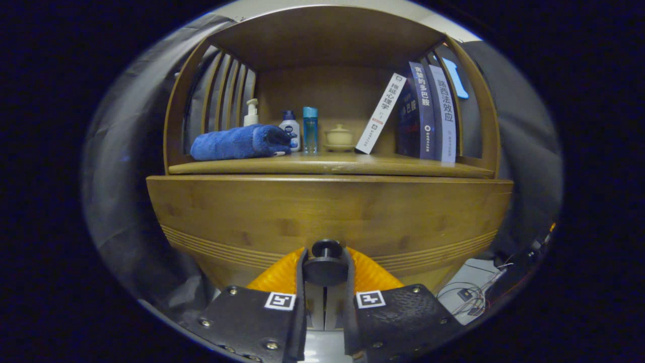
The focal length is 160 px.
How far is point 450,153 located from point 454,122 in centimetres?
7.6

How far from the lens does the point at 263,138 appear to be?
0.750 feet

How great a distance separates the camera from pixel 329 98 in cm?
45.4

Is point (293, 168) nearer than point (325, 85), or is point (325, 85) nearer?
point (293, 168)

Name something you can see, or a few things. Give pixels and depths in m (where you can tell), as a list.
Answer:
- round drawer knob [326, 256]
- countertop [333, 165]: 0.163 m
- blue towel [237, 142]: 0.219 m

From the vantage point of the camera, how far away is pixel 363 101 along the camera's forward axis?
45.0 cm

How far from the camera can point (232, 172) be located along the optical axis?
17.2 centimetres

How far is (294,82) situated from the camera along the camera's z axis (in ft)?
1.448

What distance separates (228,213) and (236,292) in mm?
120

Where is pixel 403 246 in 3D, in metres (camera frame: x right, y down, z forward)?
(0.091, 0.078, 0.167)

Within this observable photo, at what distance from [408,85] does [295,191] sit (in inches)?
15.04

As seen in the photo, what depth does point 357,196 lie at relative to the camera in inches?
6.01

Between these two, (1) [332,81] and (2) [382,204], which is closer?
(2) [382,204]

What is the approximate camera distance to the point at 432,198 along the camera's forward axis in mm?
153

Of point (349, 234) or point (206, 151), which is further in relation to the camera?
point (206, 151)

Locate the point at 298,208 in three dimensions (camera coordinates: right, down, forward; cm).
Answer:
(-2.7, 2.3, 15.7)

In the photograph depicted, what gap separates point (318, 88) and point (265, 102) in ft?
0.609

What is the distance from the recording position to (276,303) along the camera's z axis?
2.41 inches
